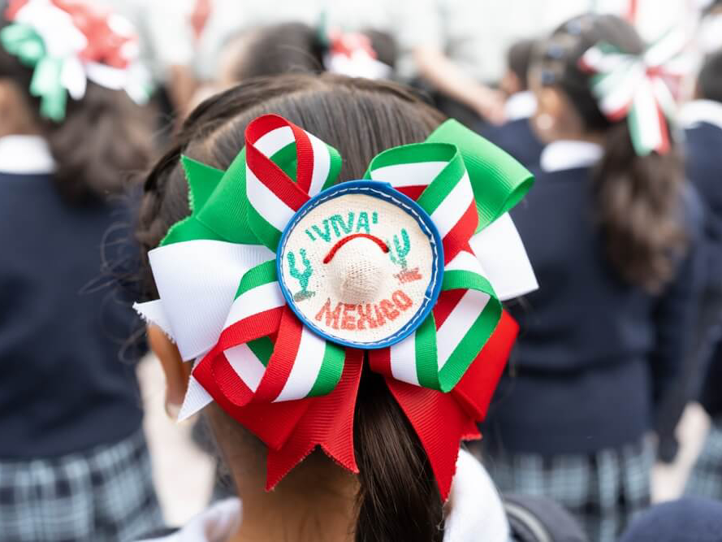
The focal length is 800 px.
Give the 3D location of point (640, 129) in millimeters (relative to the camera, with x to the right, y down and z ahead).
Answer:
(637, -322, 1806)

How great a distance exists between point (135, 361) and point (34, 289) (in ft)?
0.93

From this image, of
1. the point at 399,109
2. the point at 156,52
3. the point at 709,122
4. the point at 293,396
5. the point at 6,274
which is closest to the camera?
the point at 293,396

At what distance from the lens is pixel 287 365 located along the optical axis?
2.35ft

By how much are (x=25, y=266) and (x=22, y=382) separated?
27 cm

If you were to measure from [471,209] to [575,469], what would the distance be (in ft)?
4.63

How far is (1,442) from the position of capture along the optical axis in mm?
1827

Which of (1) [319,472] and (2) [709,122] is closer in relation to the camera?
(1) [319,472]

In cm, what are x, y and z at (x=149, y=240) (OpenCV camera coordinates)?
(-25, -4, 96)

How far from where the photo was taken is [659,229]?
188 centimetres

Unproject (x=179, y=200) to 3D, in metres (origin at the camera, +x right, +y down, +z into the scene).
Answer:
(-0.20, -0.08, 0.89)

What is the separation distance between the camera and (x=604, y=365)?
196 cm

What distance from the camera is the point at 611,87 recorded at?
6.07ft

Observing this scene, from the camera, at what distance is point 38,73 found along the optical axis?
5.67 ft

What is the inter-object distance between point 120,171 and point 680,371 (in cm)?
160

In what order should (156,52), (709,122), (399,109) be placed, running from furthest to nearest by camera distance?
1. (156,52)
2. (709,122)
3. (399,109)

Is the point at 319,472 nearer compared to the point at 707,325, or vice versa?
the point at 319,472

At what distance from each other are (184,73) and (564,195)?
288cm

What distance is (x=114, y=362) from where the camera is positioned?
1927mm

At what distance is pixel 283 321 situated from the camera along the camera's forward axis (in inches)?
28.8

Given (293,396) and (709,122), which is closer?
(293,396)

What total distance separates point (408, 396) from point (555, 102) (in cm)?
148

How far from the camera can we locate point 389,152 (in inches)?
28.5
